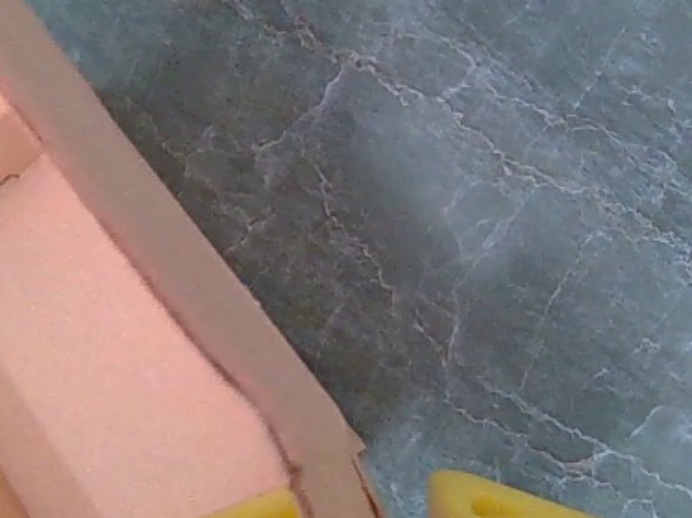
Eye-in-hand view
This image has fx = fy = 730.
Input: Need depth of the box at pixel <56, 382> from the camera. Report lengths in mm.
Output: About 235 mm
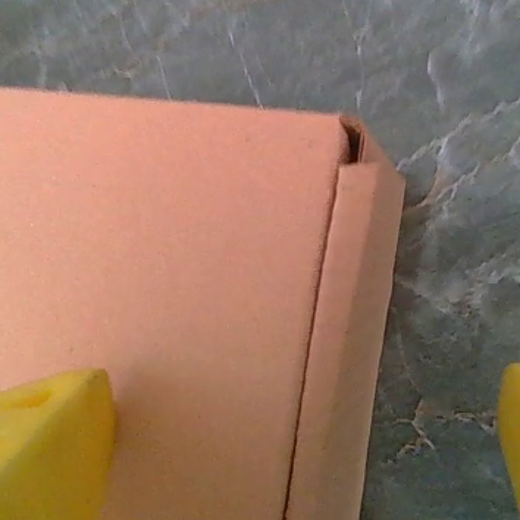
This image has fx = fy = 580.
Input: Need depth of the box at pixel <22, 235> from the camera. Report lengths in mm.
Output: About 109 mm
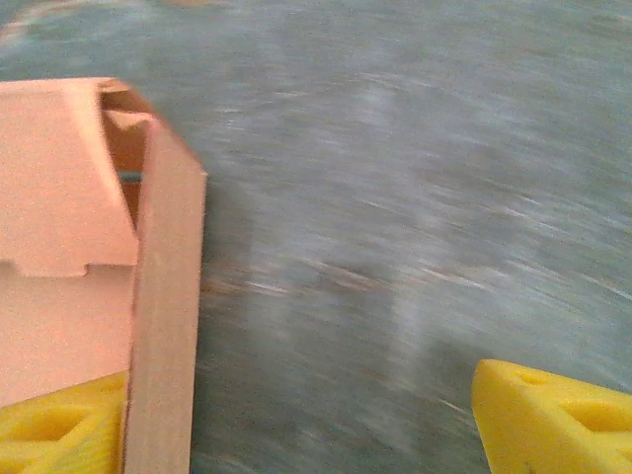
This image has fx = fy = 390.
Input: Need depth of the paper box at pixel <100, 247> from the camera. Report lengths in mm.
Output: About 88 mm
